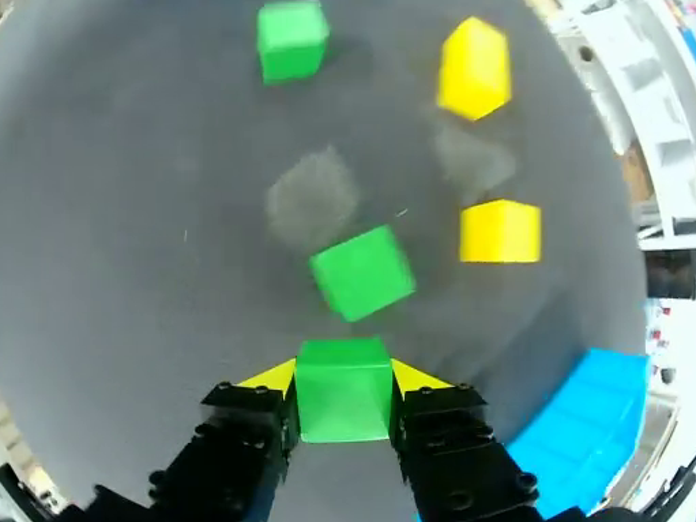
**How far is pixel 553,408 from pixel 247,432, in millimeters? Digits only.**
231

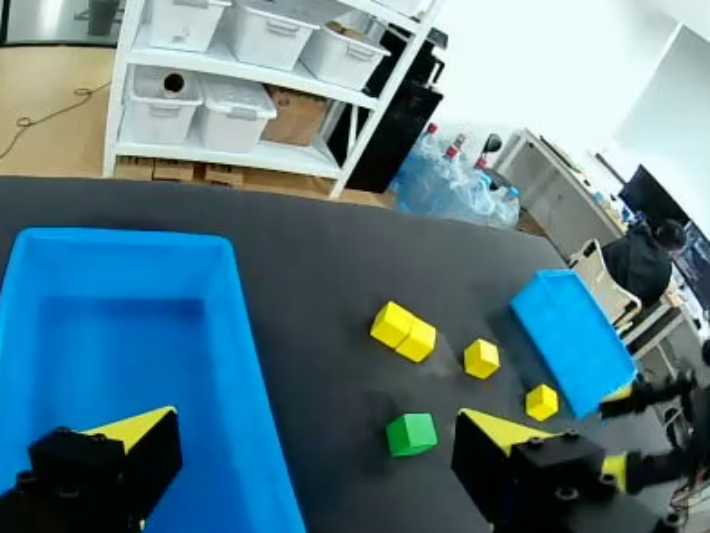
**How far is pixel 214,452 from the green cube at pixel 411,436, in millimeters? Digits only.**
156

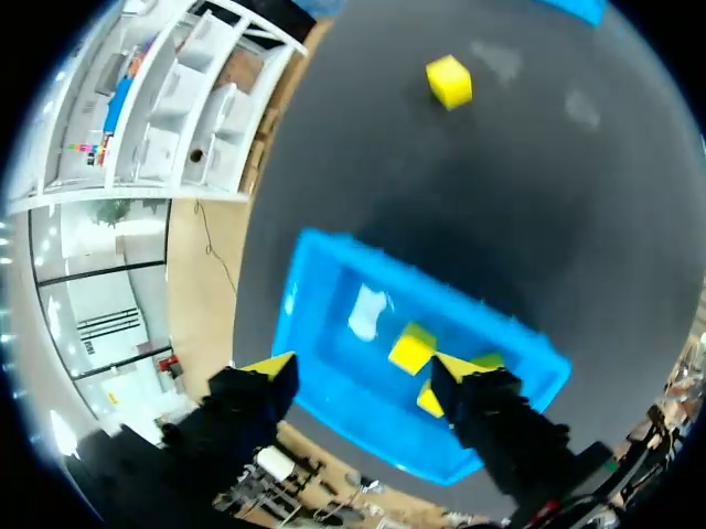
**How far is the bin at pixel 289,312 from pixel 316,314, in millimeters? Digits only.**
46

